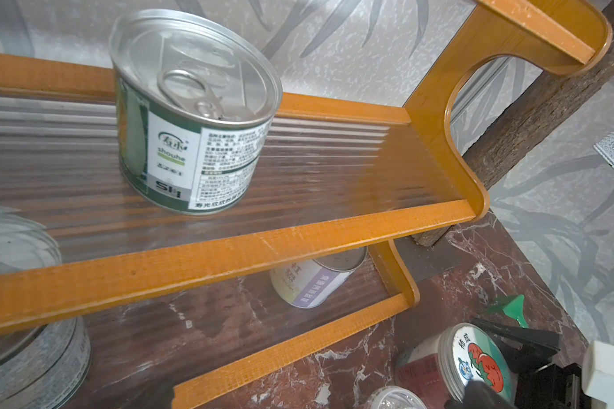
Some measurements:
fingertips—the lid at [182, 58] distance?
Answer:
Around 0.14 m
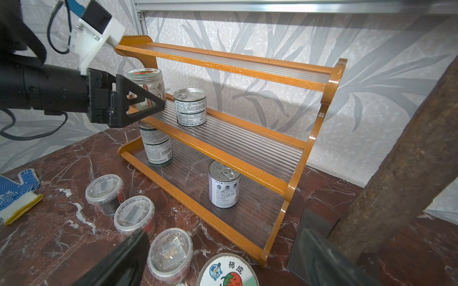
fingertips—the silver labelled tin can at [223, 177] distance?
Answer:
Around 0.25 m
